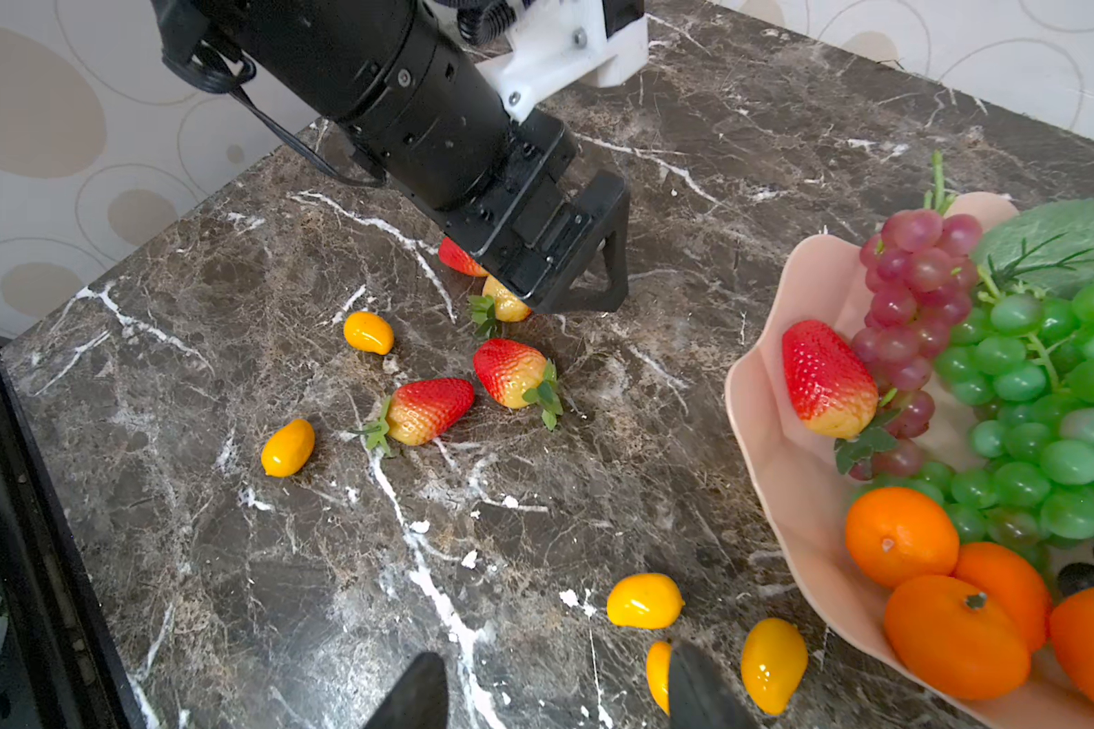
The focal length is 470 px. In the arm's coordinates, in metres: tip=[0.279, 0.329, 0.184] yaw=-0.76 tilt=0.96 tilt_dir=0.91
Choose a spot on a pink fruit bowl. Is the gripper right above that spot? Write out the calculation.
Pink fruit bowl: pixel (764, 442)
Where the gripper would land: (599, 668)
Error right in the picture: about 0.090 m
Error up in the picture: about 0.094 m
Picture right, in the arm's axes = (cos(yaw), sin(yaw)) = (cos(-0.76), sin(-0.76)) = (0.725, -0.689)
Picture up, in the arm's axes = (-sin(yaw), cos(yaw)) = (0.689, 0.725)
Move = error right * picture right + error up * picture up = 0.090 * (0.725, -0.689) + 0.094 * (0.689, 0.725) = (0.130, 0.006) m
Target = tip + move = (0.279, 0.329) + (0.130, 0.006) = (0.409, 0.335) m
Distance to move = sqrt(0.130^2 + 0.006^2) = 0.130 m
Lined up (within 0.02 m)? 0.130 >= 0.02, so no
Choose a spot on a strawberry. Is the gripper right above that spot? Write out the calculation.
Strawberry: pixel (828, 379)
Where the gripper would land: (599, 668)
Error right in the picture: about 0.124 m
Error up in the picture: about 0.119 m
Picture right, in the arm's axes = (cos(yaw), sin(yaw)) = (cos(-0.76), sin(-0.76)) = (0.725, -0.689)
Picture up, in the arm's axes = (-sin(yaw), cos(yaw)) = (0.689, 0.725)
Move = error right * picture right + error up * picture up = 0.124 * (0.725, -0.689) + 0.119 * (0.689, 0.725) = (0.172, 0.001) m
Target = tip + move = (0.279, 0.329) + (0.172, 0.001) = (0.451, 0.330) m
Distance to move = sqrt(0.172^2 + 0.001^2) = 0.172 m
Lined up (within 0.02 m)? 0.172 >= 0.02, so no
